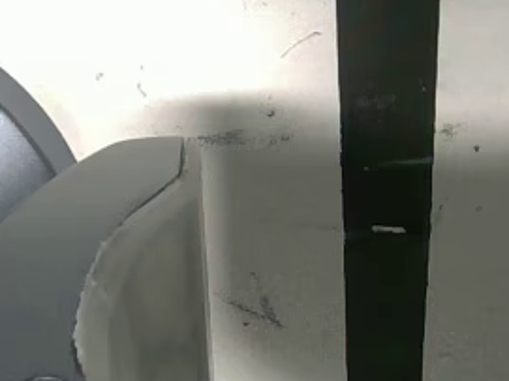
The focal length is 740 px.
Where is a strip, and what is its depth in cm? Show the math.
Location: (385, 137)
Edges: (340, 140), (432, 140)
Apparent size = 432 − 340 = 92 px
Real size ≈ 2.0 cm
Depth = focal length × real size ÷ apparent size = 740 × 2.0 ÷ 92 = 16.1 cm
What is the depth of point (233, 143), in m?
0.171
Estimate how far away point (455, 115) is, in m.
0.155
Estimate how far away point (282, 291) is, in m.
0.192
